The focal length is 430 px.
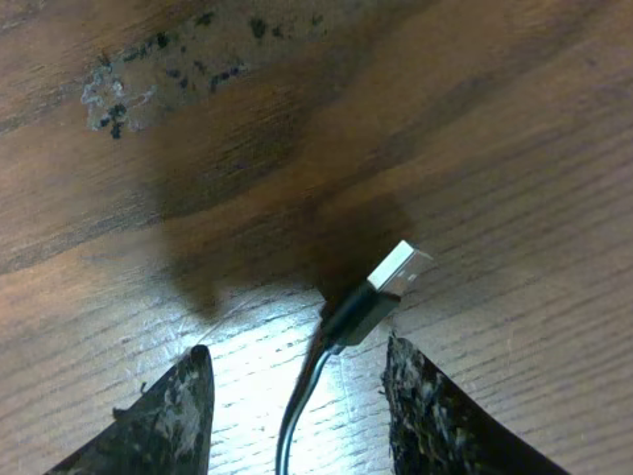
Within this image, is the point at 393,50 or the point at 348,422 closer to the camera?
the point at 393,50

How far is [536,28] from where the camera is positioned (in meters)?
0.100

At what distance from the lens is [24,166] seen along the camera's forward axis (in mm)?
98

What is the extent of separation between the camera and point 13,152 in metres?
0.097

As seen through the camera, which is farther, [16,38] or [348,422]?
[348,422]

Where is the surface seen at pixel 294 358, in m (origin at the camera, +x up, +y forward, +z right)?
(-0.033, 0.116, -0.006)

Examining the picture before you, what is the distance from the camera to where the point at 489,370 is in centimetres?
12.1

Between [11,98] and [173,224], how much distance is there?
0.047m

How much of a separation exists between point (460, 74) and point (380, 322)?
0.064 meters

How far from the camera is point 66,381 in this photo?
0.113m

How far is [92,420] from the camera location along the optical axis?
11.7 centimetres

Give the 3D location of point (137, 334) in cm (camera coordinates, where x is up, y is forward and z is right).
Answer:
(-2.6, 11.1, -4.8)

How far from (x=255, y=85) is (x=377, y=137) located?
31mm

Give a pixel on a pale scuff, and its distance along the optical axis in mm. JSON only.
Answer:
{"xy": [156, 60], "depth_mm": 95}

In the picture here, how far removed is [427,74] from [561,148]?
0.124 ft

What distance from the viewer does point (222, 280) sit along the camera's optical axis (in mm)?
109

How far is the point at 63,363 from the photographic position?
4.41 inches
